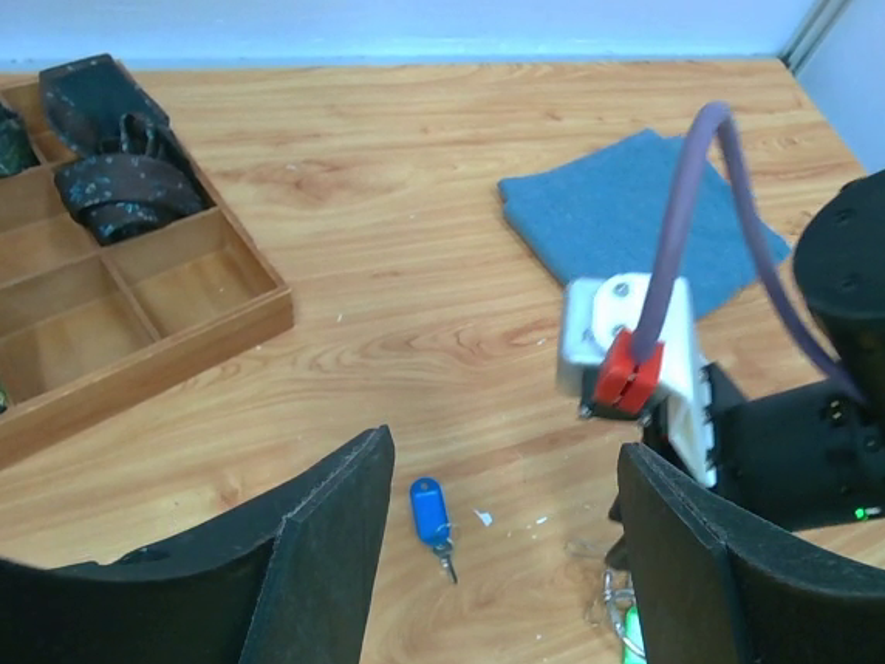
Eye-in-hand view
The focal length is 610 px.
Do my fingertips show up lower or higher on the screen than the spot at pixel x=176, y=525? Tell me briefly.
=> In the shot, the fingertips appear higher than the spot at pixel x=176, y=525.
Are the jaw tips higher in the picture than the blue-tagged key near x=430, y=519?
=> Yes.
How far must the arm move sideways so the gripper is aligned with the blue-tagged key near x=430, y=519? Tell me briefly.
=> About 5.2 centimeters left, I think.
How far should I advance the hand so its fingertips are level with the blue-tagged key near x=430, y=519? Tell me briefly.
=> 10.8 centimeters in the pointing direction.
